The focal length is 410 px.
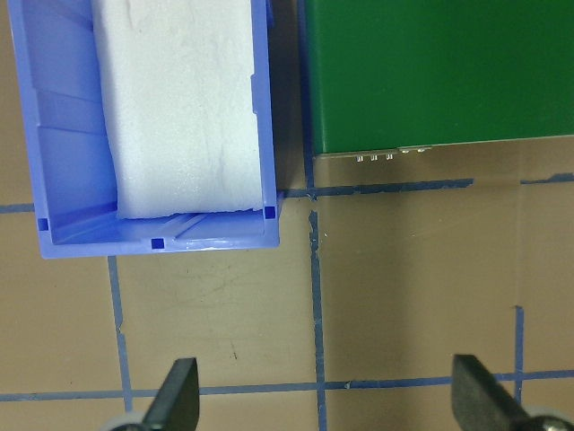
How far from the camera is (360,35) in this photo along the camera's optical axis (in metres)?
0.378

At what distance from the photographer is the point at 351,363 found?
0.504 meters

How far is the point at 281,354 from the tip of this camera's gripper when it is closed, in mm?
362

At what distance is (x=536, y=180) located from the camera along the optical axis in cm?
46.7

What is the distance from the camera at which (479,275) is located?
19.09 inches

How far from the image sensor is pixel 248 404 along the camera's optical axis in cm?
51.5

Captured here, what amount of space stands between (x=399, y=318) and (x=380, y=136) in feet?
0.743

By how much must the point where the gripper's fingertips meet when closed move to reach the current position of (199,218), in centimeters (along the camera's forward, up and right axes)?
(26.3, 5.4, -10.5)

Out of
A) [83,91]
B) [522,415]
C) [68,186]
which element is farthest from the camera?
[83,91]

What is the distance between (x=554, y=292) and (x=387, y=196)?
0.754 ft

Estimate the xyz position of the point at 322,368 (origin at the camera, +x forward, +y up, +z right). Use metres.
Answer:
(0.506, -0.187, 0.038)

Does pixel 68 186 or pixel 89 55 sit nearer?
pixel 68 186

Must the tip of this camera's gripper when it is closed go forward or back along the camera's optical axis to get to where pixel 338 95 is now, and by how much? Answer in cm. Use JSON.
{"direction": "forward", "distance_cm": 22.6}

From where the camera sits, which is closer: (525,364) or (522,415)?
(522,415)

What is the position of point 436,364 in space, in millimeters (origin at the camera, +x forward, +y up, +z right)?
(502, -181, 176)

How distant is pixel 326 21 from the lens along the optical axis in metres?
0.376

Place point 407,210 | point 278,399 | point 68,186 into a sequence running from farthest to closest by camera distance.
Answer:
point 278,399
point 407,210
point 68,186

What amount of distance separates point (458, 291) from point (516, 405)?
0.401m

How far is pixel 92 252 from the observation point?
349 mm

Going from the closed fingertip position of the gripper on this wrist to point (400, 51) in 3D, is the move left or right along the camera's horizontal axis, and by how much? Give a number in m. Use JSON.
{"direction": "right", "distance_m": 0.088}

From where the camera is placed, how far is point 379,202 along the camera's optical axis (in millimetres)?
474

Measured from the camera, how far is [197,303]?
1.628 feet

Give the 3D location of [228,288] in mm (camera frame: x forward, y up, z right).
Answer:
(493, -88, -74)

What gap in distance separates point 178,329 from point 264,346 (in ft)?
0.348

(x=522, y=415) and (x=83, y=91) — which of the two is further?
(x=83, y=91)

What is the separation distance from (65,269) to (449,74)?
1.544ft

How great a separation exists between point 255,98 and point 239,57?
10.9cm
